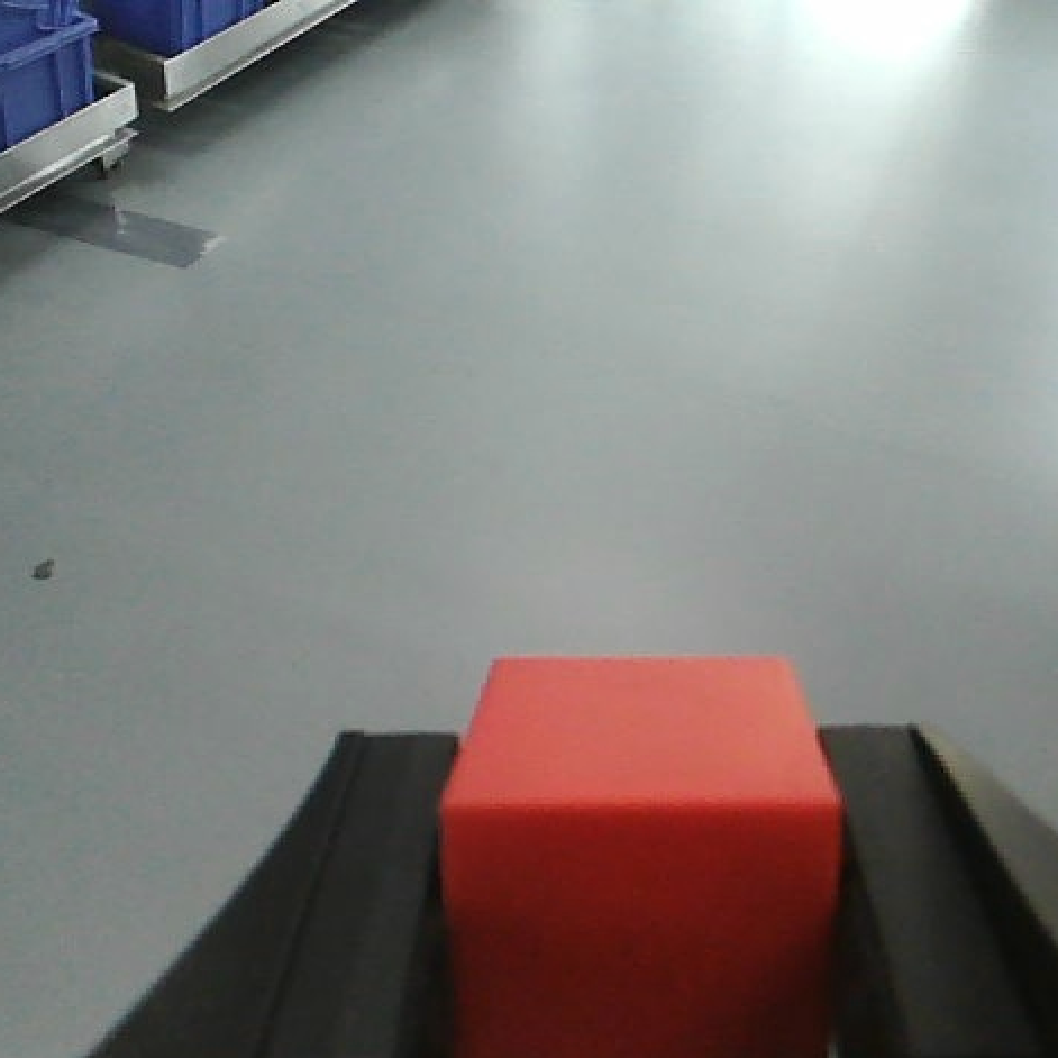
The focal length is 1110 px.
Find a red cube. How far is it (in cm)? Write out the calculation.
Position in the image: (645, 814)
Endpoints: (443, 868), (838, 868)
Size in the image = 838 − 443 = 395 px
Real size ≈ 3.5 cm
Distance from the camera = focal length × real size ÷ size in the image = 1110 × 3.5 ÷ 395 = 9.8 cm
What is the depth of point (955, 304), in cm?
209.4
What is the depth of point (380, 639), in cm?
141.9
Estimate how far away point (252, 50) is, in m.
2.425
